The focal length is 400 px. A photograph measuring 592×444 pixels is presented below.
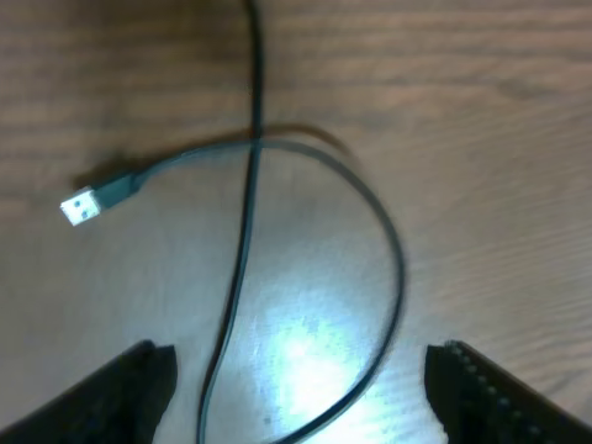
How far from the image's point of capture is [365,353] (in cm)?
22.6

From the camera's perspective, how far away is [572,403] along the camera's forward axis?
10.32 inches

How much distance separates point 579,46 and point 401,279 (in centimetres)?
16.2

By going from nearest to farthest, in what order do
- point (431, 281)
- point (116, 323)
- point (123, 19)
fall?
point (123, 19) → point (116, 323) → point (431, 281)

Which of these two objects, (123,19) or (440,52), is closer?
(123,19)

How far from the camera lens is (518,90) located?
0.704 ft

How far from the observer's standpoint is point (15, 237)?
0.595ft

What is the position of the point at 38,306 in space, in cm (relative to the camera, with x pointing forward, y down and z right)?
(18.9, 4.0, -12.1)

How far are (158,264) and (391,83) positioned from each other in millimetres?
147

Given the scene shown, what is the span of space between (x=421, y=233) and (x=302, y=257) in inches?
2.63

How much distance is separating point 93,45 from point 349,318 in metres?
0.181

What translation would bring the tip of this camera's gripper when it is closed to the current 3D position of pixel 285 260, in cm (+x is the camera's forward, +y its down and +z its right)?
(11.2, -1.4, -0.6)

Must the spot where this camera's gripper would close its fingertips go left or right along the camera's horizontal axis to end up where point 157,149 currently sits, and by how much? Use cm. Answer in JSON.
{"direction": "left", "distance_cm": 6.5}

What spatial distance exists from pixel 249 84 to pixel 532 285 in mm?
201

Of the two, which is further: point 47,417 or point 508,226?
point 508,226

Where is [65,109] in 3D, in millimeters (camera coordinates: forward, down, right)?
(176, -50, -101)

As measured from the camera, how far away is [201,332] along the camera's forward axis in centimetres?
20.5

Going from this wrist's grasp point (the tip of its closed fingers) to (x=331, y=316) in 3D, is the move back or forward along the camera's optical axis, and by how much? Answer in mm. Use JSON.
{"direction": "forward", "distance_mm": 122}

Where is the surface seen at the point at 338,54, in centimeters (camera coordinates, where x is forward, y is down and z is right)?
(19.4, -8.1, 2.1)

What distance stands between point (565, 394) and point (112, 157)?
30.8 centimetres

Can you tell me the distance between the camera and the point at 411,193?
21.4 centimetres

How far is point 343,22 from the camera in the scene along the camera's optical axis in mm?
191

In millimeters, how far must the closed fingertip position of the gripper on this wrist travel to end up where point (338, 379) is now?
143

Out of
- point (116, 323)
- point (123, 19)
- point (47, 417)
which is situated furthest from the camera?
point (116, 323)

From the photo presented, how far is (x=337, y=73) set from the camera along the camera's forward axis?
0.195m

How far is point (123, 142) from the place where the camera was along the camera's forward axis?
18.3 cm

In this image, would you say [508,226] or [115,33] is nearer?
[115,33]
